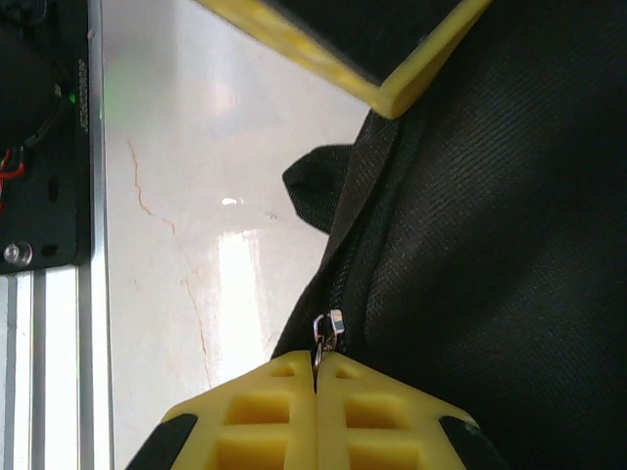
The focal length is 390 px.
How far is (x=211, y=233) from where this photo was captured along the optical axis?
200 millimetres

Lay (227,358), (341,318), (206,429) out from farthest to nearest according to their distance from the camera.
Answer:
(227,358) → (341,318) → (206,429)

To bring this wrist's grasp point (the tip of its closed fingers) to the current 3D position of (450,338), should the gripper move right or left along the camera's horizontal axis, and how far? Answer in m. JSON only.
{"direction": "right", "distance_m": 0.033}

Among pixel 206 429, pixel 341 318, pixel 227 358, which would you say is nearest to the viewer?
pixel 206 429

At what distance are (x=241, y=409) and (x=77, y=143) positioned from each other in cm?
20.7

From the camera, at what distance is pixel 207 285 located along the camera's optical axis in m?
0.197

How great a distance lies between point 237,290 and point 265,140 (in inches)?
3.11

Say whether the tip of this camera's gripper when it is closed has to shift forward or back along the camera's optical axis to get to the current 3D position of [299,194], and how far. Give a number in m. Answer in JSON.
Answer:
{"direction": "forward", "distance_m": 0.088}

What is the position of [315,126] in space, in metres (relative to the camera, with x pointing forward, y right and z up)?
(0.197, 0.003, 0.055)

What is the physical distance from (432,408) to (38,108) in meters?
0.239

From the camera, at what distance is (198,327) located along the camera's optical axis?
19.5 cm

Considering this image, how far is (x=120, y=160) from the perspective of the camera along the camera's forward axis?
0.715ft

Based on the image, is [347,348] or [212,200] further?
[212,200]

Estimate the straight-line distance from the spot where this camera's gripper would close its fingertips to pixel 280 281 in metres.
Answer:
0.097

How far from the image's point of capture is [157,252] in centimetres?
20.5

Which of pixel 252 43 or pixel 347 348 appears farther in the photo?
pixel 252 43

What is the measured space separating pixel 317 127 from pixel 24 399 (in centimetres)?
21.7

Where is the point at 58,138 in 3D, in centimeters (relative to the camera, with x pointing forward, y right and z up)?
(21.9, -14.5, 5.5)

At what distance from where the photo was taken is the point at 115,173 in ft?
0.713

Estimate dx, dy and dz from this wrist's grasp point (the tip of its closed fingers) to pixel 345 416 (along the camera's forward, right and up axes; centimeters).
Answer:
(-2.9, 0.4, 0.3)

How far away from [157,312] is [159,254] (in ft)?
0.101

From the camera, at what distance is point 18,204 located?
0.219 meters

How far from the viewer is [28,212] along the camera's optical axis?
21.6cm

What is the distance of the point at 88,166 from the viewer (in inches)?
8.70

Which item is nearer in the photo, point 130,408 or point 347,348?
point 347,348

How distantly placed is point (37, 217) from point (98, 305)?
62 mm

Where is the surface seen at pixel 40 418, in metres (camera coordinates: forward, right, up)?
(0.205, -0.146, -0.100)
